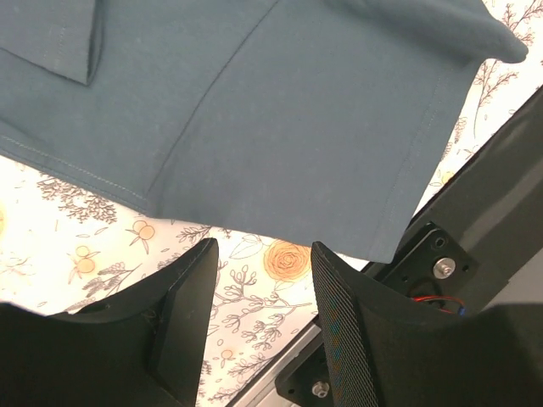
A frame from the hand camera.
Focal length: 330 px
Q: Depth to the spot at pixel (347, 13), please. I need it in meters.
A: roughly 0.202m
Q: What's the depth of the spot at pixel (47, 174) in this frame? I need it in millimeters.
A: roughly 201mm
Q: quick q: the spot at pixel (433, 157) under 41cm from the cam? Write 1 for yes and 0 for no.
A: 1
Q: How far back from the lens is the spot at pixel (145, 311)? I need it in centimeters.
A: roughly 7.0cm
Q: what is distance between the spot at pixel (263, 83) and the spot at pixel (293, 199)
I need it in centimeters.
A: roughly 8.1cm
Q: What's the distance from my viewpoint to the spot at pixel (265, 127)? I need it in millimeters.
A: roughly 216mm
